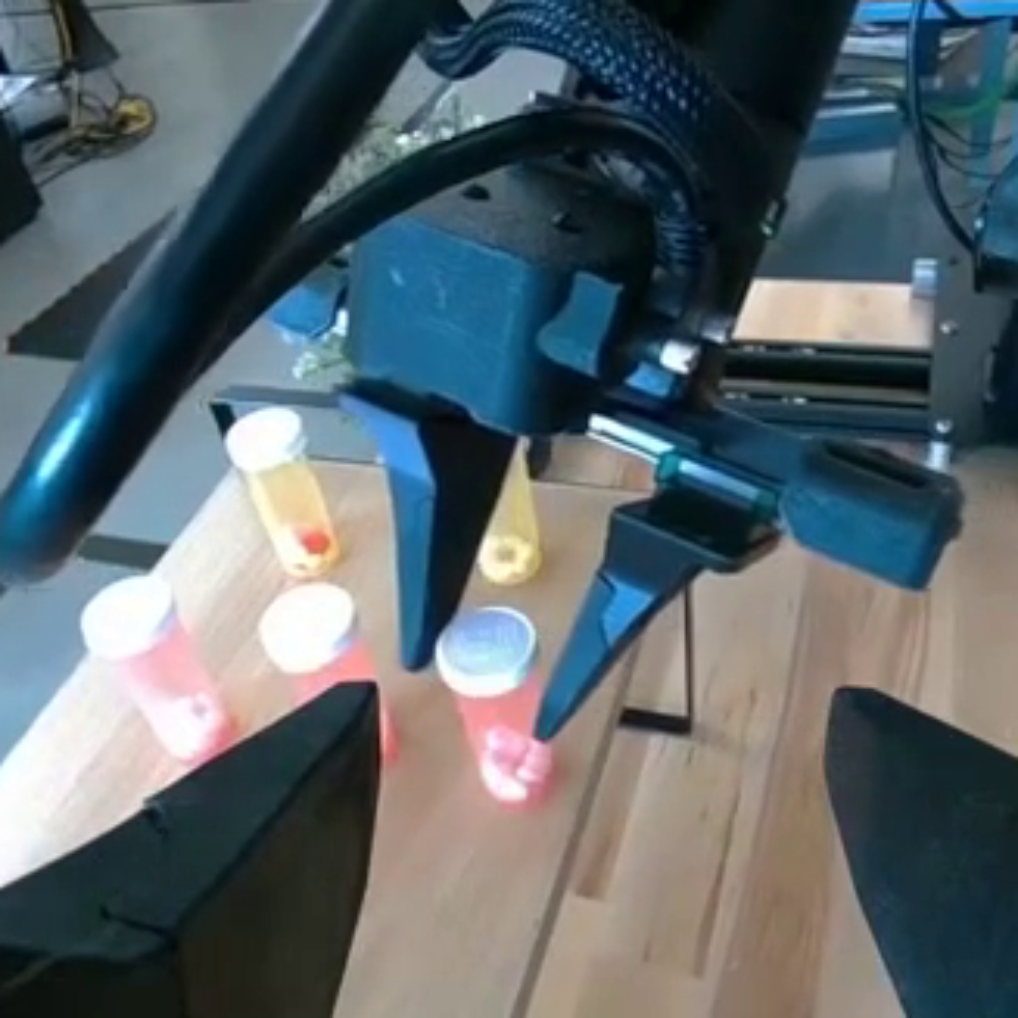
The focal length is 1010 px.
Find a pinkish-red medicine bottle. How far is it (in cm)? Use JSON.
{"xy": [487, 645], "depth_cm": 28.2}
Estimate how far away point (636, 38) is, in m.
0.217
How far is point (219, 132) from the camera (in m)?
3.511
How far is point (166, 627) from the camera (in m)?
0.297
